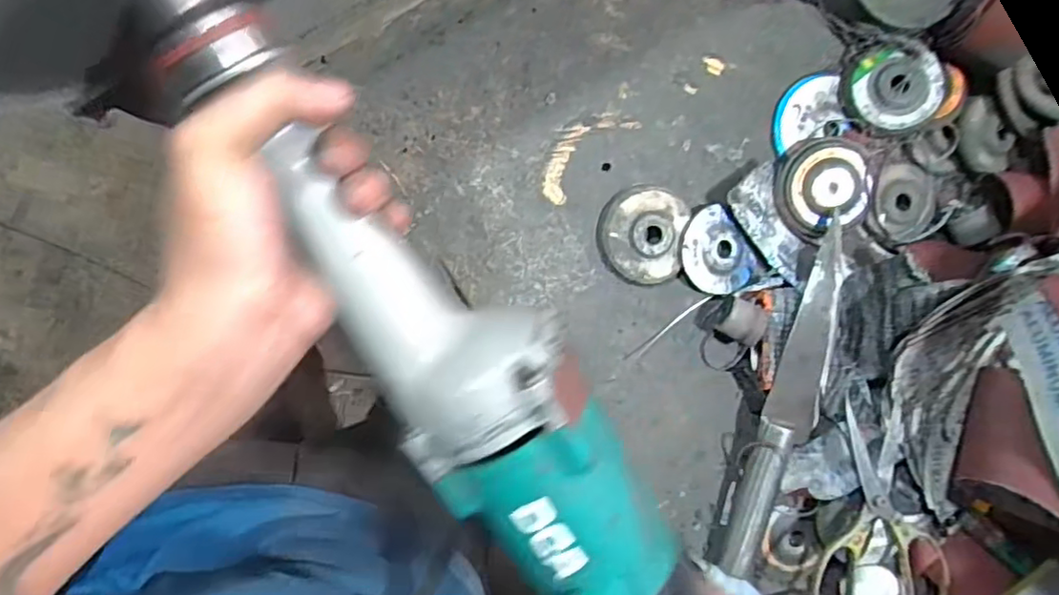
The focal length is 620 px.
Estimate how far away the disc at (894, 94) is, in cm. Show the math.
Edges: (840, 89), (948, 89)
Physical size parallel to the image plane ≈ 9.2 cm
Apparent size = 948 - 840 = 108 px
Distance from the camera = focal length · physical size / apparent size = 620 · 9.2 / 108 = 52.8 cm
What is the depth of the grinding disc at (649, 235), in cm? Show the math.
Edges: (643, 185), (643, 286)
Physical size parallel to the image plane ≈ 8.4 cm
Apparent size = 286 - 185 = 101 px
Distance from the camera = focal length · physical size / apparent size = 620 · 8.4 / 101 = 51.6 cm
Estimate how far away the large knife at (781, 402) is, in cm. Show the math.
Edges: (841, 230), (726, 571)
Physical size parallel to the image plane ≈ 31.2 cm
Apparent size = √((841 - 726)² + (571 - 230)²) = 360 px
Distance from the camera = focal length · physical size / apparent size = 620 · 31.2 / 360 = 53.7 cm
